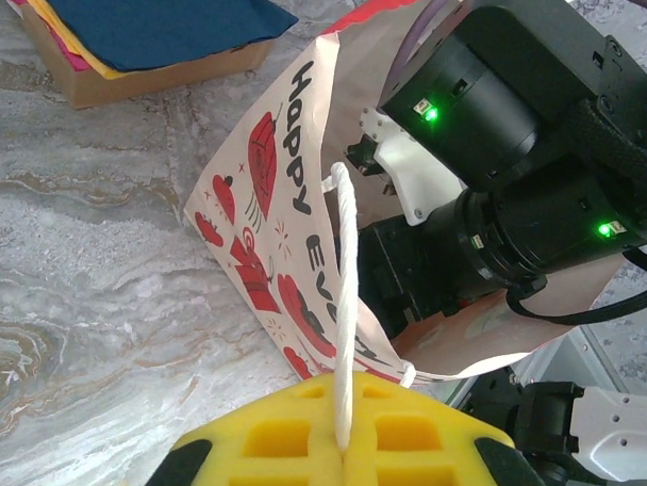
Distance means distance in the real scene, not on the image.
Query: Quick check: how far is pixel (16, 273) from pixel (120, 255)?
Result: 7.1 centimetres
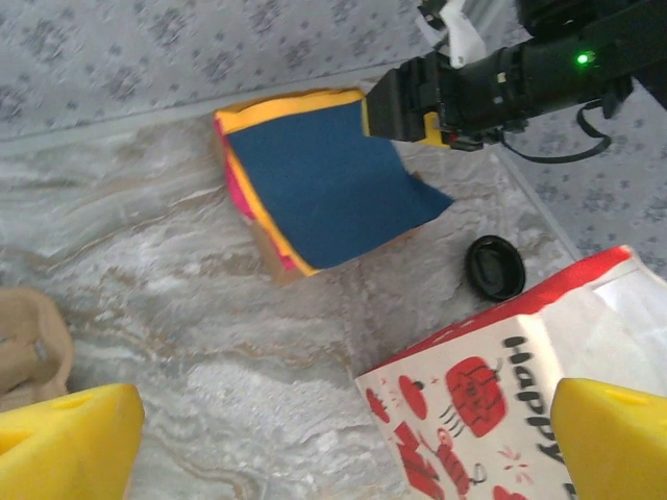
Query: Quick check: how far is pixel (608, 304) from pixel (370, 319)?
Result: 27.1 centimetres
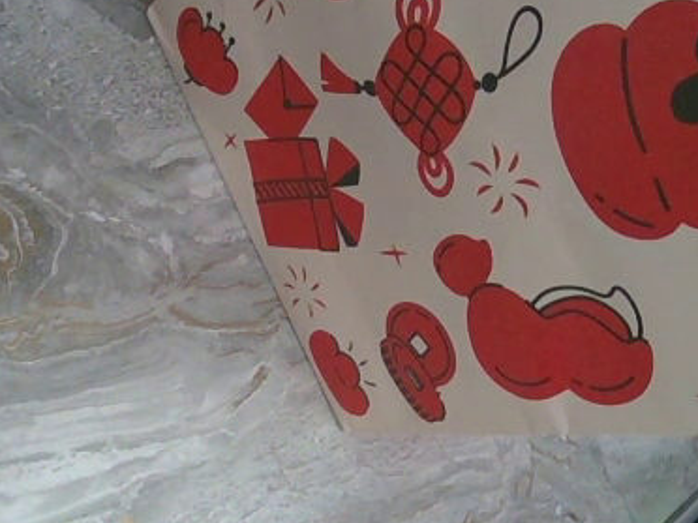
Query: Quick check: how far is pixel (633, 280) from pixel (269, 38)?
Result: 15.0 centimetres
